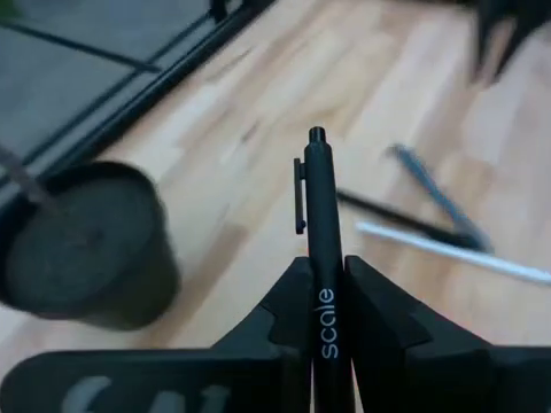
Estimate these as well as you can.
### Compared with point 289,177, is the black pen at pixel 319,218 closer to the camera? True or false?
true

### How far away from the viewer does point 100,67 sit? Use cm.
222.7 cm

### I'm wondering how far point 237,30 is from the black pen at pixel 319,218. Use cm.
55.0 cm

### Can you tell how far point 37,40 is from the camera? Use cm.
250.5 cm

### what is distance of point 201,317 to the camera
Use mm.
313 mm

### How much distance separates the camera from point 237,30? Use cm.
58.2 cm

